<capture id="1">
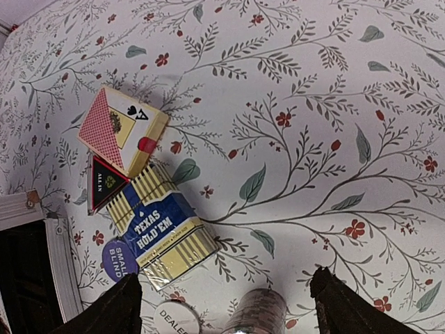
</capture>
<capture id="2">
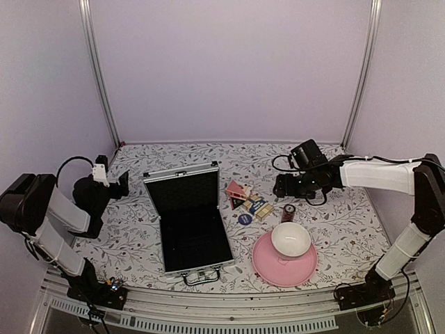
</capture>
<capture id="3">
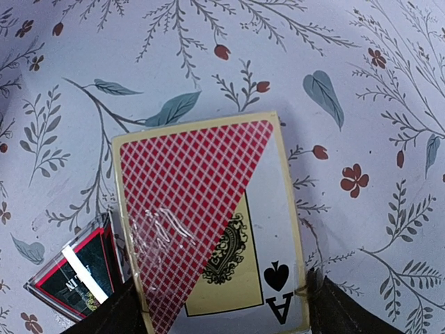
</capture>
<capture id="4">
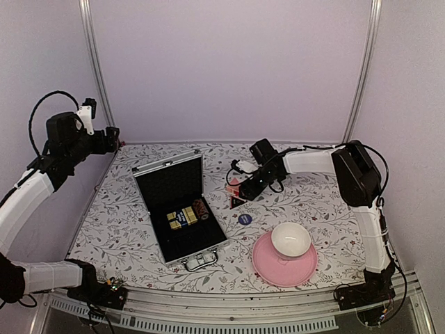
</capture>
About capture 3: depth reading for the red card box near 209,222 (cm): 8.9
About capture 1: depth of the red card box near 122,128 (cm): 20.3
